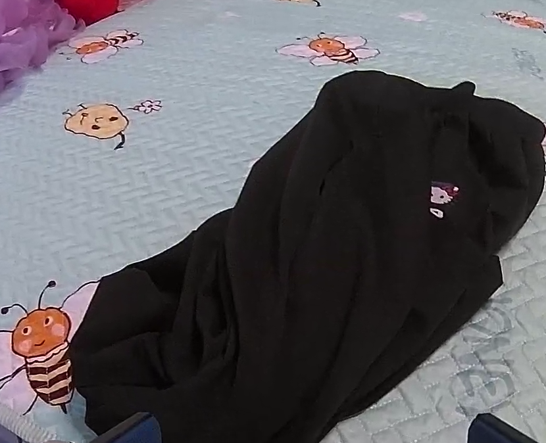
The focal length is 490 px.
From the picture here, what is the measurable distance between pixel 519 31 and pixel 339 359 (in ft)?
2.783

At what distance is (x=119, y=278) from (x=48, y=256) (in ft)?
0.429

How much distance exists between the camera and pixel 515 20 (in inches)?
34.56

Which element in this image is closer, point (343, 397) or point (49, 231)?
point (343, 397)

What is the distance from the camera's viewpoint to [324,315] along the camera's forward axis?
0.251 metres

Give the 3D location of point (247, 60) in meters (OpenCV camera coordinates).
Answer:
(-0.040, -0.236, 0.689)

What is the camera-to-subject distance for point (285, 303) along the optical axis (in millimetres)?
254

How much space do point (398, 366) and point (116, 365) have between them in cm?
16.2

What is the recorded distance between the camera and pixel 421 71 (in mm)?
646

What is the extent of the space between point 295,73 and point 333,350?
0.481 meters

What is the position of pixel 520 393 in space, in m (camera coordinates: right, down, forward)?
(0.157, 0.106, 0.269)

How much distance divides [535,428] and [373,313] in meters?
0.129

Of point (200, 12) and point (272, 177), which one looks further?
point (200, 12)

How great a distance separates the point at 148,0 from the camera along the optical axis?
1.040 m

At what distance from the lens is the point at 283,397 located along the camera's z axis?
22.5cm

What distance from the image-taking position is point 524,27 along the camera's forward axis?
2.813 ft

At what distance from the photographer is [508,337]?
304 mm

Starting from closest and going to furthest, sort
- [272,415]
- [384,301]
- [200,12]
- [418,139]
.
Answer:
1. [272,415]
2. [384,301]
3. [418,139]
4. [200,12]

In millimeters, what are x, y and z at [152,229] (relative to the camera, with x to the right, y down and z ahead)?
(-104, 5, 415)

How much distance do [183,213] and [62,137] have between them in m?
0.243

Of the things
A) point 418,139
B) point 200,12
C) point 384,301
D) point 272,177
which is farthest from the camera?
point 200,12

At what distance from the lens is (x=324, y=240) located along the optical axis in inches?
11.16

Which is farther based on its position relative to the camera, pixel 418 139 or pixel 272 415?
pixel 418 139
